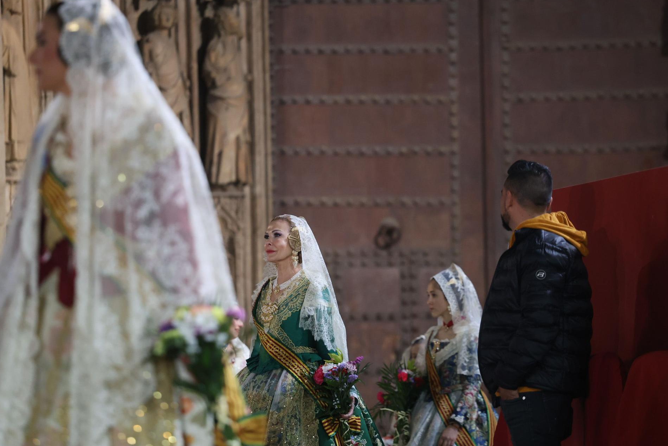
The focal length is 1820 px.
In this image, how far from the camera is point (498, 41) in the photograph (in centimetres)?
1681

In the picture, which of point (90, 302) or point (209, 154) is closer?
point (90, 302)

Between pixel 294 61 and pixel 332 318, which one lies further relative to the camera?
pixel 294 61

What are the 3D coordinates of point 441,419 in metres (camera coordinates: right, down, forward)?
(0.63, 1.15, 10.64)

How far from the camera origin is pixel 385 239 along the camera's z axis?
1644cm

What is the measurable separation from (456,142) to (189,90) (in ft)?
8.68

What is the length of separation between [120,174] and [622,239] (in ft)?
11.2

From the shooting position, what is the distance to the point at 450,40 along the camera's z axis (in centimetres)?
1683

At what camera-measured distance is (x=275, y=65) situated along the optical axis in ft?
54.5

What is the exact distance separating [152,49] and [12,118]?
10.3 feet

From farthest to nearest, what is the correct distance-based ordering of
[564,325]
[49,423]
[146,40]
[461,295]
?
[146,40] → [461,295] → [564,325] → [49,423]

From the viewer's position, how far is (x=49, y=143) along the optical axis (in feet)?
16.4

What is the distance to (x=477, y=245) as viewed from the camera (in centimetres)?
1663

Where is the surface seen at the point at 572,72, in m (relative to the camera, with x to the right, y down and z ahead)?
(2.22, -1.40, 16.85)

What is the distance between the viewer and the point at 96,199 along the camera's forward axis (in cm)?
481

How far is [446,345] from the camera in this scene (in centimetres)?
1085

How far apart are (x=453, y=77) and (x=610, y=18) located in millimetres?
1547

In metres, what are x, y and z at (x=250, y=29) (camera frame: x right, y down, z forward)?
(-0.73, -1.70, 15.95)

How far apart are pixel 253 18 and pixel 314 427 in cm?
754

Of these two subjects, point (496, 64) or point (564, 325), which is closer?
point (564, 325)

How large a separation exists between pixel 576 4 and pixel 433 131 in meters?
1.79

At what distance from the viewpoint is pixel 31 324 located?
4.77 m

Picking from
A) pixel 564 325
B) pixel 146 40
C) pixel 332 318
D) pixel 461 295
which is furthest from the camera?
pixel 146 40
